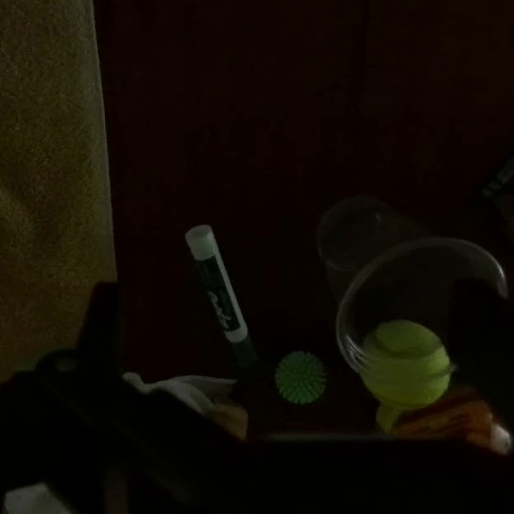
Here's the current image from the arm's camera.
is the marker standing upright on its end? No, the marker is lying on its side.
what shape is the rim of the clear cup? The rim of the clear cup is round.
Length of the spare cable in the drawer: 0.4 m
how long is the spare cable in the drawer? The spare cable in the drawer is 0.4 m long.
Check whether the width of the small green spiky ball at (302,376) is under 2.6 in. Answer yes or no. Yes.
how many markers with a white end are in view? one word One
